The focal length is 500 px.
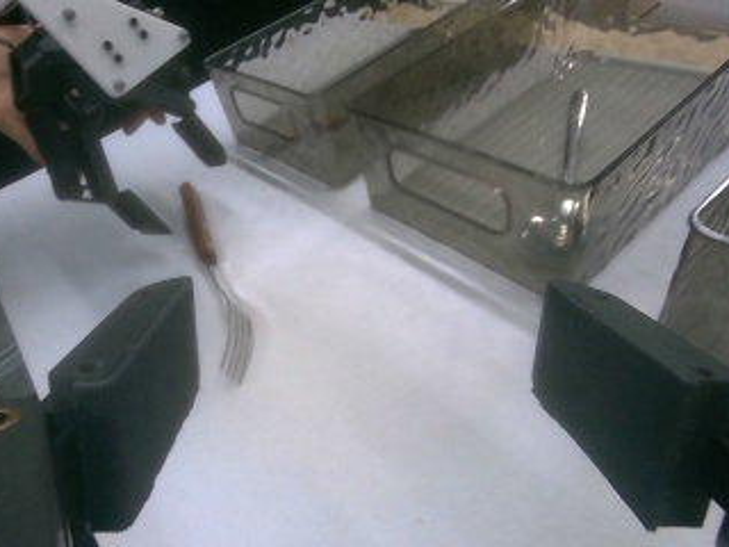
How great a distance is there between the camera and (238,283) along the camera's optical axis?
318 millimetres

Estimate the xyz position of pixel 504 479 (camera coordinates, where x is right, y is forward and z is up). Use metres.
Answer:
(0.057, 0.208, -0.085)

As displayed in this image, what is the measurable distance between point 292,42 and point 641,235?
0.339m

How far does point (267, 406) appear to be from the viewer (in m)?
0.250

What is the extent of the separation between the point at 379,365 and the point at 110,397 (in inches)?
7.98

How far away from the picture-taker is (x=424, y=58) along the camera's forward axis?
12.79 inches

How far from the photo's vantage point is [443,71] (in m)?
0.342

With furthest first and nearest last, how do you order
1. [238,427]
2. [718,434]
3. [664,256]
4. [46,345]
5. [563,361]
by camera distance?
1. [46,345]
2. [664,256]
3. [238,427]
4. [563,361]
5. [718,434]

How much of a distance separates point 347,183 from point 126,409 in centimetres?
32.2

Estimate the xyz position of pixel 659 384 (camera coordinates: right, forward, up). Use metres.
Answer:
(0.041, 0.072, -0.015)

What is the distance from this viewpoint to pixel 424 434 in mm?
227

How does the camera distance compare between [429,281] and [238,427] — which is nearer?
[238,427]

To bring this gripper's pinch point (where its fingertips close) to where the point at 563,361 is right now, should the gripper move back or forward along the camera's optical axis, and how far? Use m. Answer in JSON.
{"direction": "back", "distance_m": 0.019}

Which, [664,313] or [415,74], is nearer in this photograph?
[664,313]

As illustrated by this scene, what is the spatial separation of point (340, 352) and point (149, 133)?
0.366m

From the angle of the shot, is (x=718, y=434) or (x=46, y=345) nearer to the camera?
(x=718, y=434)

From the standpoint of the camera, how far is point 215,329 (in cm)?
29.2

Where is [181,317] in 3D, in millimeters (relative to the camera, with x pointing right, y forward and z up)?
(-32, 85, -8)

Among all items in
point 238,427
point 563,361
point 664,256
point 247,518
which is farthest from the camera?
point 664,256

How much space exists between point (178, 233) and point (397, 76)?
195 millimetres

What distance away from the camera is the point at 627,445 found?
3.10 inches

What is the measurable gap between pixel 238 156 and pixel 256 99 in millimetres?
71

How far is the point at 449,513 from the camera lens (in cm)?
20.2

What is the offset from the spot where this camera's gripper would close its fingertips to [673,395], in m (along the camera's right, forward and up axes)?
(0.043, -0.043, -0.010)

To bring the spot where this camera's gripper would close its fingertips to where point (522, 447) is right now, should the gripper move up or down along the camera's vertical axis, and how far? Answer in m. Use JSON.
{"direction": "down", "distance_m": 0.068}

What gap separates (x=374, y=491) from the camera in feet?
0.697

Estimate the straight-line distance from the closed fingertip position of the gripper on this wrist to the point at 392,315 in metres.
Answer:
0.167
